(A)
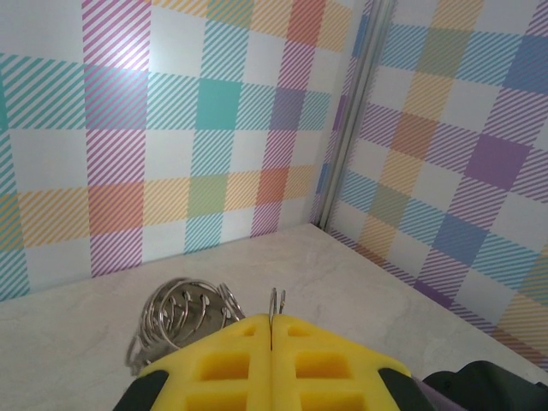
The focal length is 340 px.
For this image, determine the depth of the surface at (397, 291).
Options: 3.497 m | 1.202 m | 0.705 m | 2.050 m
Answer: 0.705 m
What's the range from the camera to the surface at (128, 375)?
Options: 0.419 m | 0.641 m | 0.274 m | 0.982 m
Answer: 0.419 m
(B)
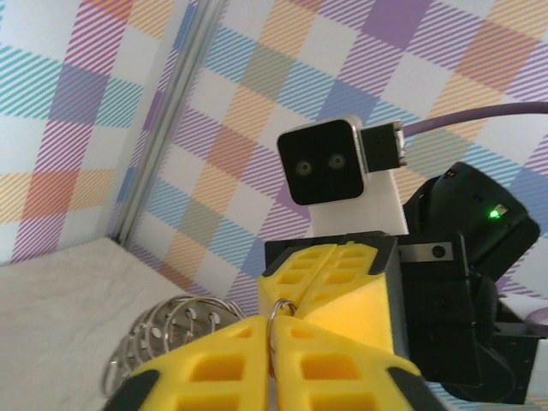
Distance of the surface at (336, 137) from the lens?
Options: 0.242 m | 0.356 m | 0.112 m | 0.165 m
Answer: 0.165 m
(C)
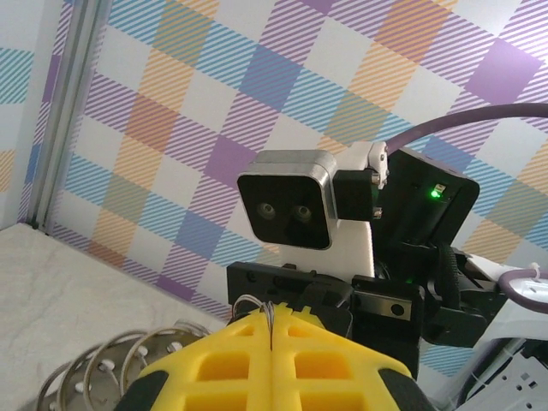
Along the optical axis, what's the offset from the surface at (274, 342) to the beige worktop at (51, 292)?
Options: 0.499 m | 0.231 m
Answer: 0.499 m
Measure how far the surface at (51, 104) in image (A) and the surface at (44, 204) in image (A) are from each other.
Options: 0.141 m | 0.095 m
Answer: 0.141 m
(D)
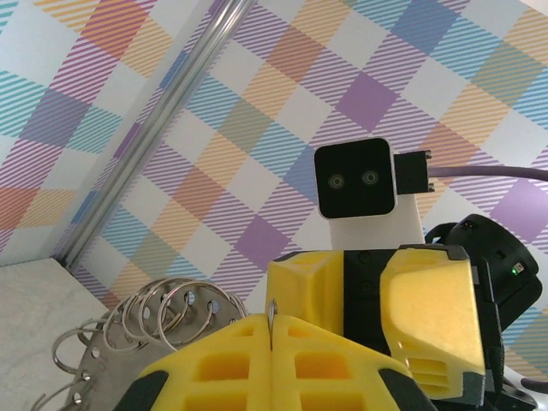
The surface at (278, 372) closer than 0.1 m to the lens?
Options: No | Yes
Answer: Yes
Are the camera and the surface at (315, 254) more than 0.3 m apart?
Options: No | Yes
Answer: No
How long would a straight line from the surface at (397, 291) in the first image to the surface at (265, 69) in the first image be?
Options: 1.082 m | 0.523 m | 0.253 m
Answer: 0.523 m
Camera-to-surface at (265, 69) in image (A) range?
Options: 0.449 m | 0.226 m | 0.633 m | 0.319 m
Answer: 0.633 m
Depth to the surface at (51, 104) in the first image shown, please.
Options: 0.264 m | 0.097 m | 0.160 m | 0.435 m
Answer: 0.435 m
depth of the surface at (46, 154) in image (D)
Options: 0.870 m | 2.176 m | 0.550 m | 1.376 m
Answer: 0.550 m
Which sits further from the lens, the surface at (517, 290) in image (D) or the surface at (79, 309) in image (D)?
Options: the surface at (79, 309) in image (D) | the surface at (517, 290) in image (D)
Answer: the surface at (79, 309) in image (D)
